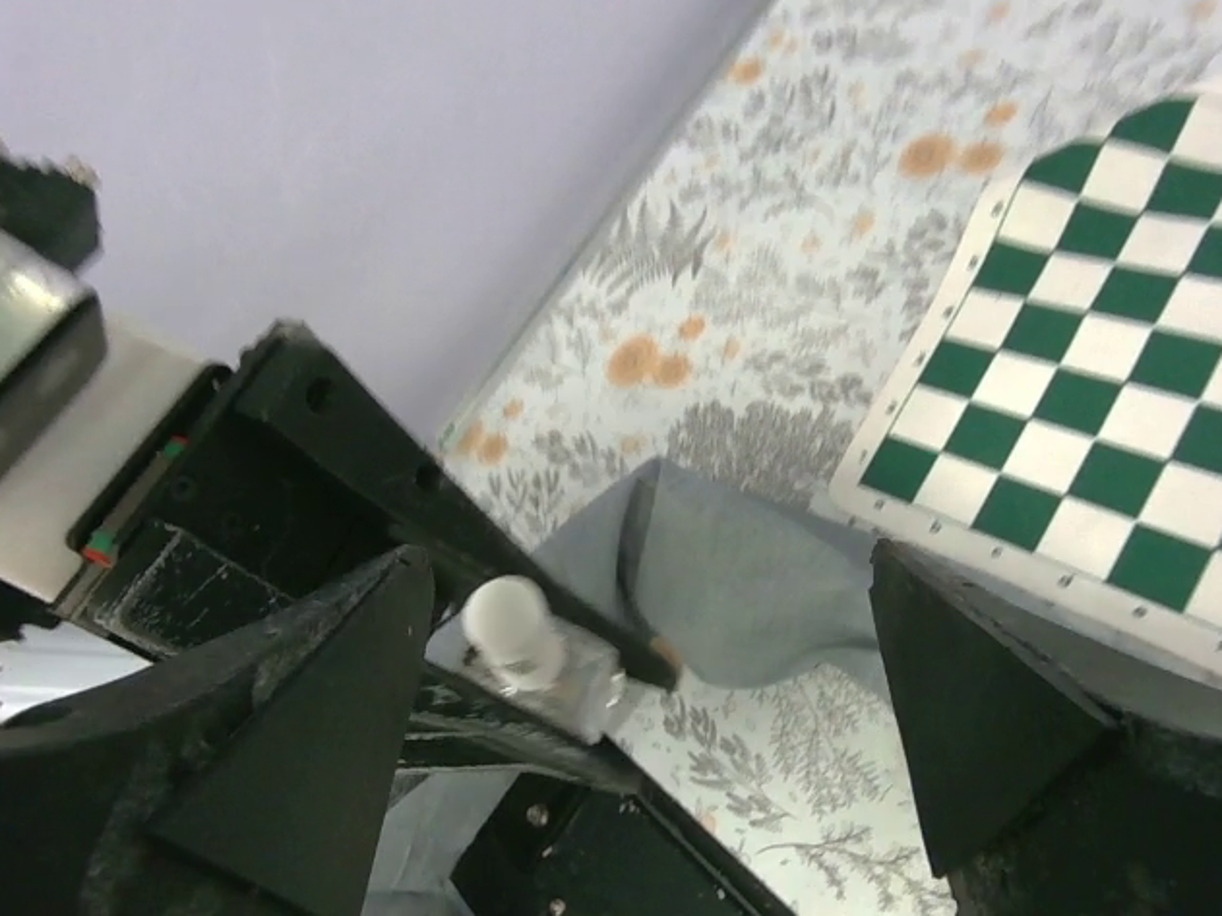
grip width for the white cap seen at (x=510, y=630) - 0.6 inches
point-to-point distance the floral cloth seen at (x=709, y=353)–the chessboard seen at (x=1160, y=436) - 11.9 inches
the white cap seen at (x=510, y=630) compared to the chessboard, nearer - The white cap
